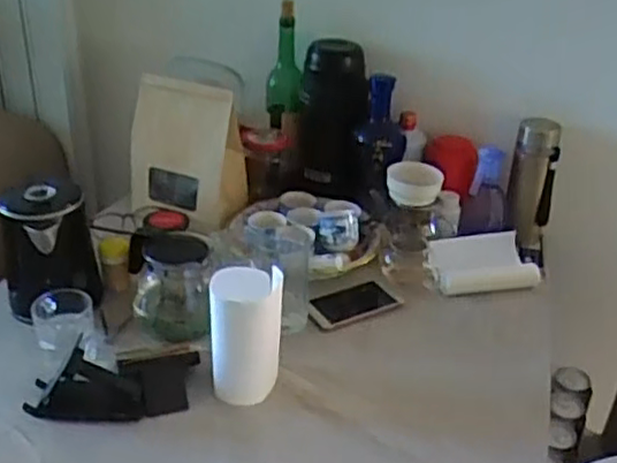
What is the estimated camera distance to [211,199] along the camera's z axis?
1242mm

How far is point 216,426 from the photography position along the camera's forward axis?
0.844 metres

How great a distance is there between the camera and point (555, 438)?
0.991 m

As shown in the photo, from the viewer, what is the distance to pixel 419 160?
1.181 m

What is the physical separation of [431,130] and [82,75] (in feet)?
2.208

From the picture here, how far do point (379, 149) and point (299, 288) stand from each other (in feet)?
0.920

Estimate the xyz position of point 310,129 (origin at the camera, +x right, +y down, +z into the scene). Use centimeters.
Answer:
(0.3, -17.4, 126.7)

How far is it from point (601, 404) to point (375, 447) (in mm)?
459

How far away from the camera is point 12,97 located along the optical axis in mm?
1497

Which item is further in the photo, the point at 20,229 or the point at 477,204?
the point at 477,204

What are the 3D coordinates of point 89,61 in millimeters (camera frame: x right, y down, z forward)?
(-407, -315, 1388)

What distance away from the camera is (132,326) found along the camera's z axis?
97.1cm

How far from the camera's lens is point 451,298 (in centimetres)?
109.4

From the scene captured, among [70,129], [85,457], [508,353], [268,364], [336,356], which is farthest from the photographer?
[70,129]

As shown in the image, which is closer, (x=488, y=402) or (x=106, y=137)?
(x=488, y=402)

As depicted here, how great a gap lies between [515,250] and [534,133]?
0.618 feet

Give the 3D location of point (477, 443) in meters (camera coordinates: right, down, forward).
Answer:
(0.210, 0.264, 0.921)

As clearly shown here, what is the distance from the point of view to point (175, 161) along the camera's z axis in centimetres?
120.1

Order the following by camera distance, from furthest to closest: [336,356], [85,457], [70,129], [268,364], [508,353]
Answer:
[70,129]
[508,353]
[336,356]
[268,364]
[85,457]

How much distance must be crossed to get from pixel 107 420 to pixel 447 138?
2.216 ft

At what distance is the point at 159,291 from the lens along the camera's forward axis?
987 mm

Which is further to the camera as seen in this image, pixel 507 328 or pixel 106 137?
pixel 106 137

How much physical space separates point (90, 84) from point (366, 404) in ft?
2.869
